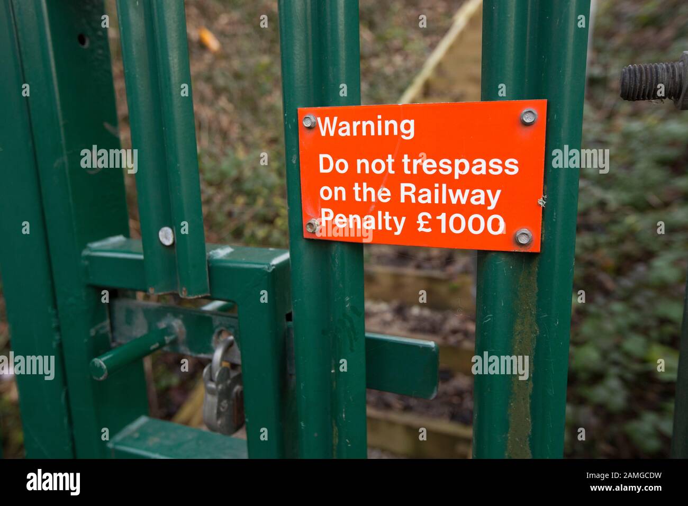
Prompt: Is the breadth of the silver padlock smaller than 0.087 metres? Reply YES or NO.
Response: YES

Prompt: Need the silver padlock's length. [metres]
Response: About 0.109 metres

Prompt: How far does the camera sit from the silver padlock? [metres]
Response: About 0.796 metres

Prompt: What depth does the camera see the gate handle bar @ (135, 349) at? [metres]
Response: About 0.806 metres

